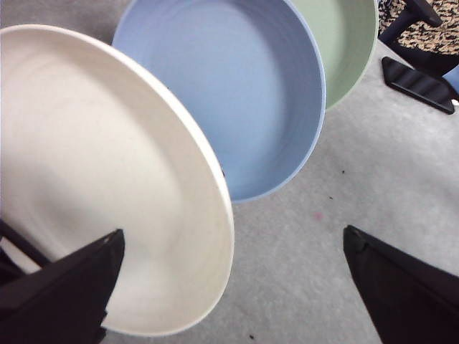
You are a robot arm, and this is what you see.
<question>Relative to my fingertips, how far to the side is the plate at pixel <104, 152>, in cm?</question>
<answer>left 8.3 centimeters</answer>
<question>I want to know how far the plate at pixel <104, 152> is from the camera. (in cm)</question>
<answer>about 20.5 centimeters</answer>
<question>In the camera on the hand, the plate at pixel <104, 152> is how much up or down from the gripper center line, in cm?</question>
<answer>up 1.1 centimeters</answer>
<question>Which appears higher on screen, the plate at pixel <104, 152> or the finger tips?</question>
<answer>the plate at pixel <104, 152></answer>
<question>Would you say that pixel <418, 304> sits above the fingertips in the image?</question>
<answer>no</answer>
